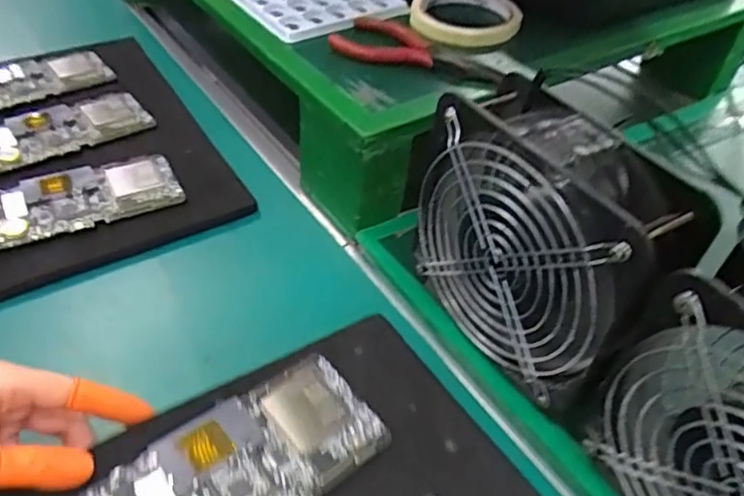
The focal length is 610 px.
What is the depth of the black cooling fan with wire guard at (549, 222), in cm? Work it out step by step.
Endpoints: (434, 114), (644, 302)
Actual span ≈ 16.4 cm
Span in the image = √((644 − 434)² + (302 − 114)²) = 282 px
Depth = focal length × actual span ÷ span in the image = 610 × 16.4 ÷ 282 = 35.5 cm
